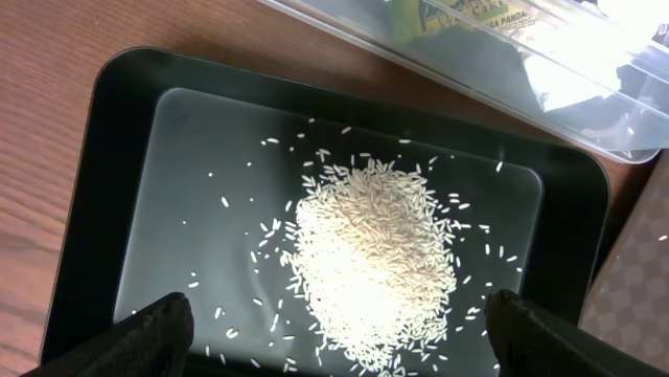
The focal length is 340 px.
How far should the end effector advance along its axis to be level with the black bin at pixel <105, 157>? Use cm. Around 9.6 cm
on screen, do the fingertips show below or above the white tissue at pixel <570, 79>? Below
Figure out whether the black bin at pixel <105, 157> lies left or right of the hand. Left
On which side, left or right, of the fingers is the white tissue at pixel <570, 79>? Right
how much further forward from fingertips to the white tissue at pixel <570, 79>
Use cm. Around 12.5 cm
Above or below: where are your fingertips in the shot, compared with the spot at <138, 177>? Below
